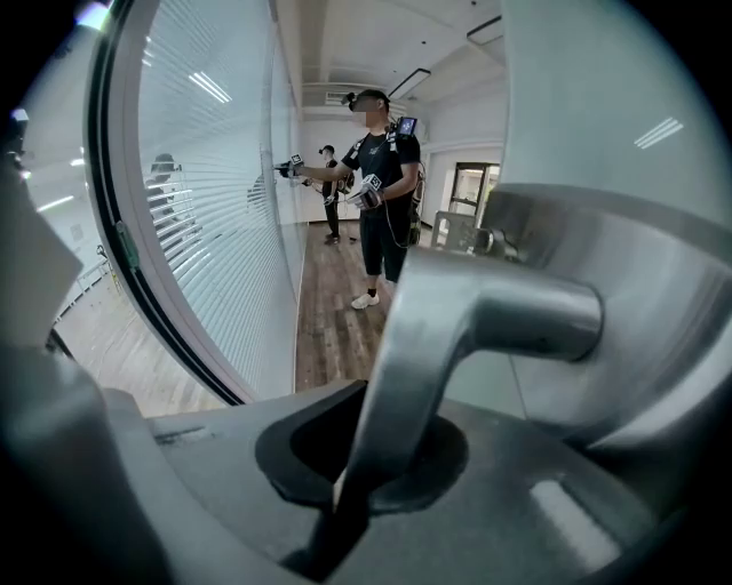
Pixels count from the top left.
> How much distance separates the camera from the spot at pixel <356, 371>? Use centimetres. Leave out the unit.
107.0
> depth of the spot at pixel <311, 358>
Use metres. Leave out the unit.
1.149
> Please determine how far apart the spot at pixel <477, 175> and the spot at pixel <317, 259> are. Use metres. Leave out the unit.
3.502
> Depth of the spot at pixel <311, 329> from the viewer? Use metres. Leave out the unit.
1.372
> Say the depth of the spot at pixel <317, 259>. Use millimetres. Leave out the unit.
2445
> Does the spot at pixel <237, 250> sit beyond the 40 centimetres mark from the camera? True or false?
True.
